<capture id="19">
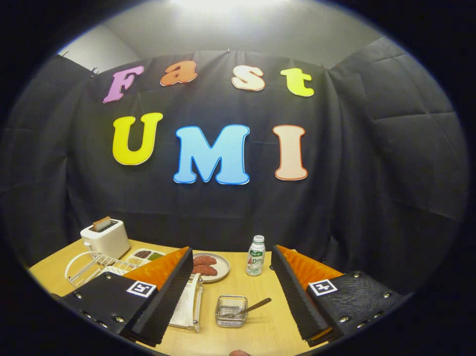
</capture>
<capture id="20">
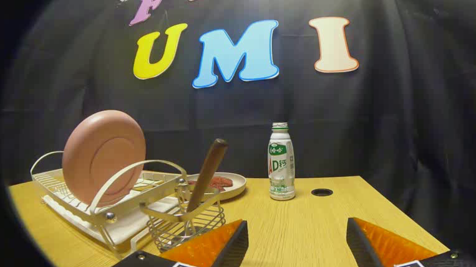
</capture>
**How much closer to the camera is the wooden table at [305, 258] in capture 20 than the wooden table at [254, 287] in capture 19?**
241 mm.

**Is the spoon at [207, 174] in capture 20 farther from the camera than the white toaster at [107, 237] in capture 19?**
No.

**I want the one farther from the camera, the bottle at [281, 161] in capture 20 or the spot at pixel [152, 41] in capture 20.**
The spot at pixel [152, 41] in capture 20.

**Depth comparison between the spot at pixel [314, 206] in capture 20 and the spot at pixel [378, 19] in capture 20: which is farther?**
The spot at pixel [378, 19] in capture 20.

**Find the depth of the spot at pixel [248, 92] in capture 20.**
712 mm.

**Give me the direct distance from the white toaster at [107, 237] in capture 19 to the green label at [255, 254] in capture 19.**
564 mm.

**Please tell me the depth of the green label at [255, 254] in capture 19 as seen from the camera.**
481 mm.

